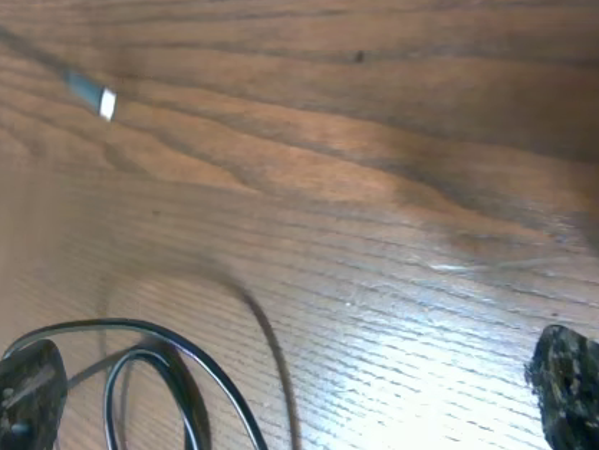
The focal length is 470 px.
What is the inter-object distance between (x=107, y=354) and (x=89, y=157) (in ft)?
0.345

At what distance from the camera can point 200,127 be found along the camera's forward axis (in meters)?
0.202

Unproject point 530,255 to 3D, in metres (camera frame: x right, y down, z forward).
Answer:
(0.065, 0.008, 0.132)

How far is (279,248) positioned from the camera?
179 mm

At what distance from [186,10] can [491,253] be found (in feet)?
0.541

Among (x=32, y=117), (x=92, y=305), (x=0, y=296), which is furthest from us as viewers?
(x=0, y=296)

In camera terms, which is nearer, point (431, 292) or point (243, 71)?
point (431, 292)

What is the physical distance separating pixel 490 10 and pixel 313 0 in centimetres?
6.4

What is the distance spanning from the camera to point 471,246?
0.141m

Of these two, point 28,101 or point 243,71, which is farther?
point 28,101

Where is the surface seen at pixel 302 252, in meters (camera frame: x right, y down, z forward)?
(0.001, 0.010, 0.174)

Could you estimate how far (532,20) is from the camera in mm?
131

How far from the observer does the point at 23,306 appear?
0.953 ft

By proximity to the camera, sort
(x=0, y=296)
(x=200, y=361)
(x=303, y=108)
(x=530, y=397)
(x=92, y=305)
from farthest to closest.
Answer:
(x=0, y=296), (x=92, y=305), (x=200, y=361), (x=303, y=108), (x=530, y=397)

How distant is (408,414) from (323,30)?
5.30 inches

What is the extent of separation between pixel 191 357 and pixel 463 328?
11.9 centimetres

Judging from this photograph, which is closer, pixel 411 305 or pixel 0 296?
pixel 411 305

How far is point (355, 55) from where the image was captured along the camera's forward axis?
6.32 inches

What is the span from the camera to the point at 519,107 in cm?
13.3

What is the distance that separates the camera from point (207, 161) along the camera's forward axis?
0.200m

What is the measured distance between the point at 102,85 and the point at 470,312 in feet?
0.690

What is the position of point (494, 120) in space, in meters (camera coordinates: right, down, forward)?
(0.057, -0.031, 0.136)

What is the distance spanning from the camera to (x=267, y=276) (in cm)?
18.3
